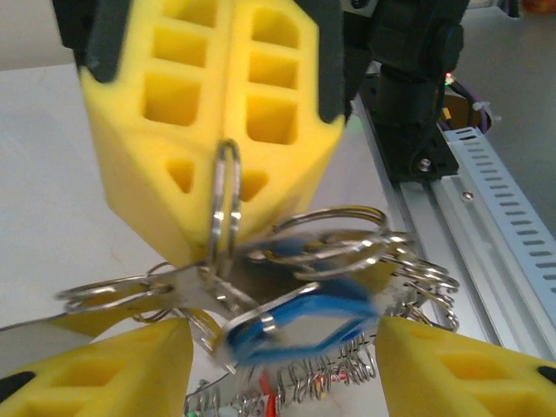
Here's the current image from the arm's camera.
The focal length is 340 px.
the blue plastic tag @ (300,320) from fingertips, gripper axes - right: 0 cm; up: 2 cm; back: 2 cm
